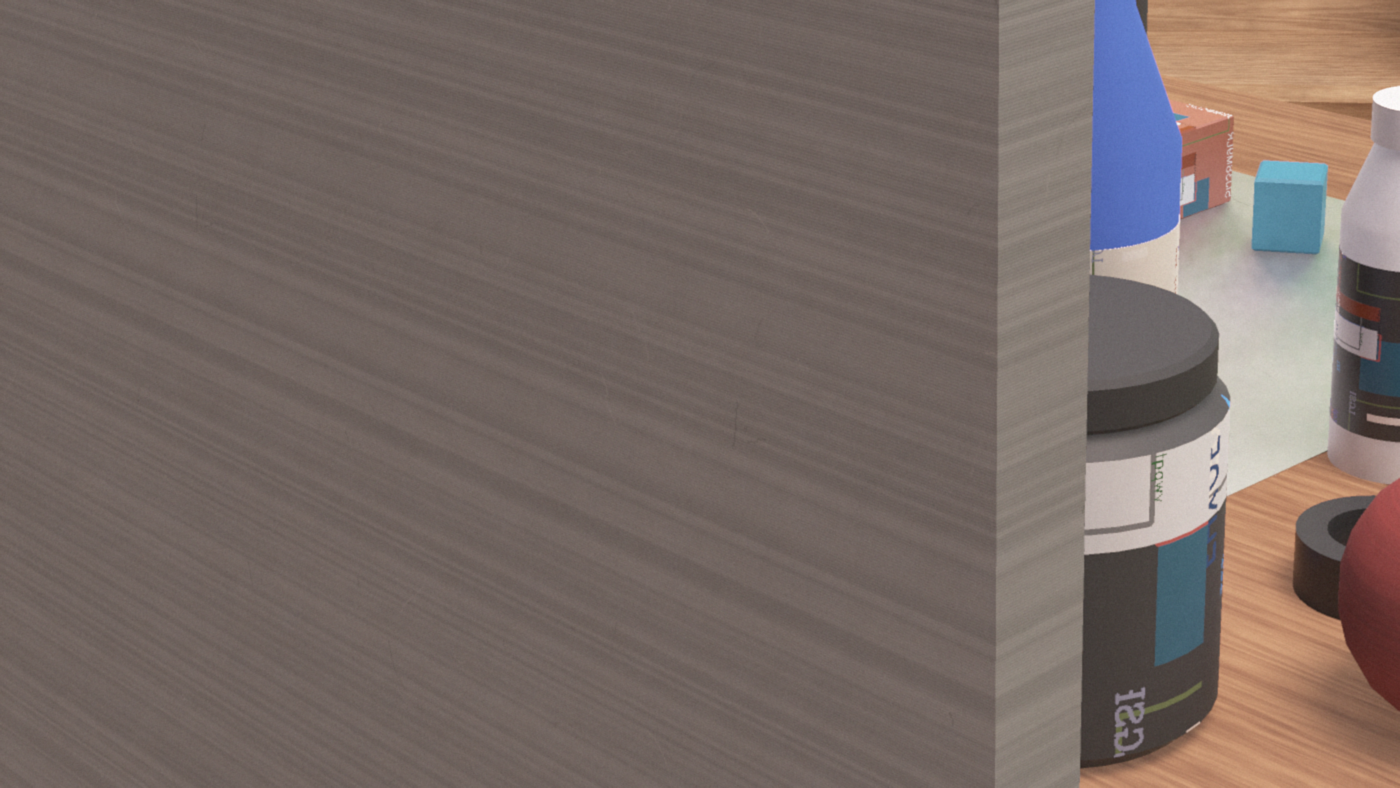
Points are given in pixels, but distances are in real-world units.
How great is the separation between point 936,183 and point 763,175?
0.036 meters

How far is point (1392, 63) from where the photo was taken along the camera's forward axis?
101.72 inches

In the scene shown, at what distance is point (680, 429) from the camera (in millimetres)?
435

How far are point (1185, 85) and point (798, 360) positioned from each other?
3.013ft

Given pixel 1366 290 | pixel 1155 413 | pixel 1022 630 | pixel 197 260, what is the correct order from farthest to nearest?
1. pixel 1366 290
2. pixel 1155 413
3. pixel 197 260
4. pixel 1022 630

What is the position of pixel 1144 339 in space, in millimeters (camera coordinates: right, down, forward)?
(115, -14, 682)

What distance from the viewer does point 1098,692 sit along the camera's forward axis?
68.6cm

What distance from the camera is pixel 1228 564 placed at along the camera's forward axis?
0.809 m

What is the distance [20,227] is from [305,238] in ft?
0.391

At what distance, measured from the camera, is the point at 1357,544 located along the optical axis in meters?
0.699

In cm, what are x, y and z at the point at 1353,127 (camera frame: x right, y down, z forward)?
(30.0, -12.2, 121.4)

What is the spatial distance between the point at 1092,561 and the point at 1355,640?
81mm

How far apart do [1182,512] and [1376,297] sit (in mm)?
193

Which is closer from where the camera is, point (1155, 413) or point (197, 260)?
point (197, 260)

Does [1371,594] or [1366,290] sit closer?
[1371,594]

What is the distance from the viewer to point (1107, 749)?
0.693 meters

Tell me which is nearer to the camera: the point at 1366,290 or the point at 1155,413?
the point at 1155,413

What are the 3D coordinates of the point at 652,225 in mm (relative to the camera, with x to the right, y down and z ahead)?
(-8, -27, 425)

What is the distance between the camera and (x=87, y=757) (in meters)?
0.653

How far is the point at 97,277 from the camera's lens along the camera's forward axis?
1.885 feet

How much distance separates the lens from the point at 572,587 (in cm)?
47.2

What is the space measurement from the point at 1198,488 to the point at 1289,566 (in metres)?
0.141

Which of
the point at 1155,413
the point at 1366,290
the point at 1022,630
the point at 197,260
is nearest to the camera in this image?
the point at 1022,630
